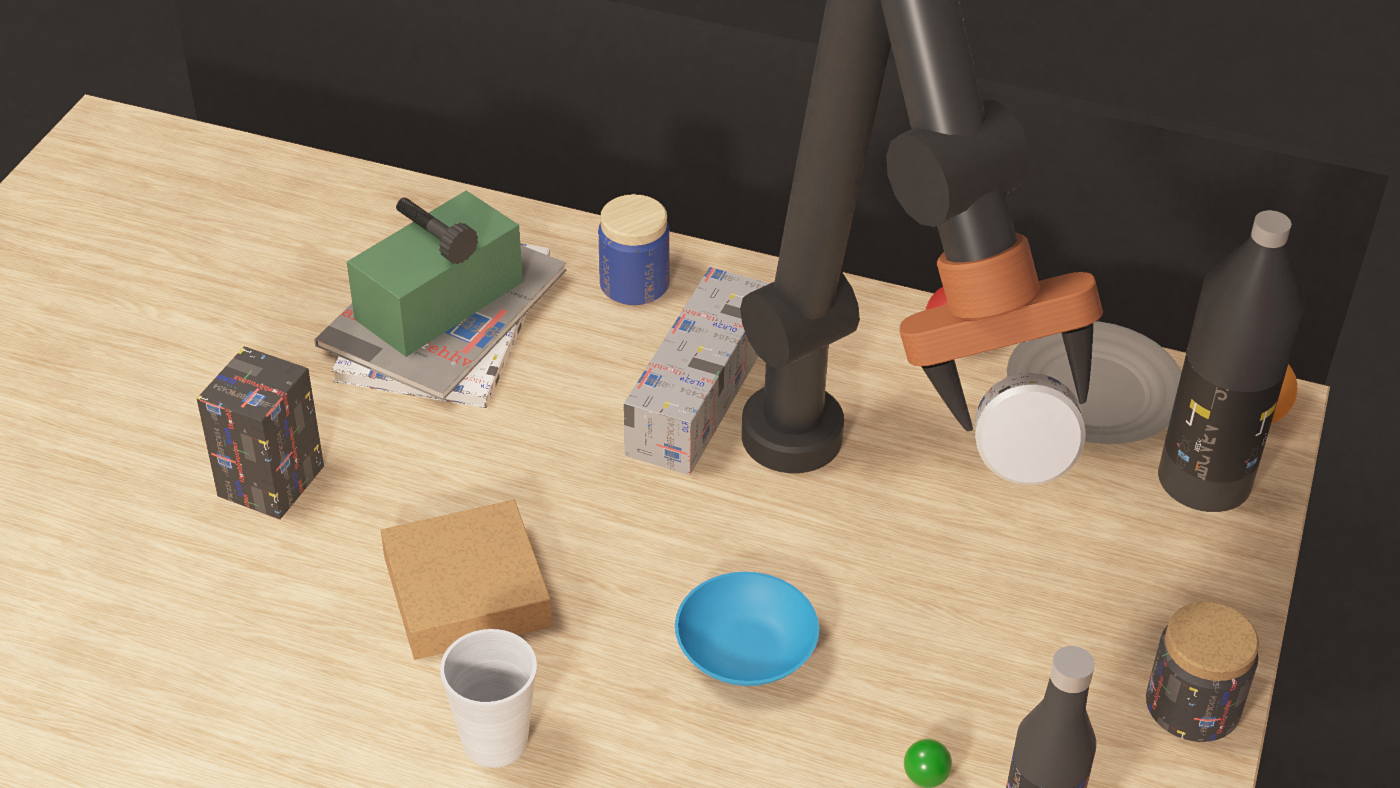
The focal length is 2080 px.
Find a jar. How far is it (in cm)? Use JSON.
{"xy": [634, 250], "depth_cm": 206.6}
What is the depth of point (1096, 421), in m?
2.00
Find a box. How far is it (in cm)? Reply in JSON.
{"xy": [261, 432], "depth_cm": 182.5}
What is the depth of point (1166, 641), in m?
1.70
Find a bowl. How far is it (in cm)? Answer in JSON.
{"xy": [746, 628], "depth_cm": 181.4}
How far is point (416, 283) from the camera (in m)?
1.99
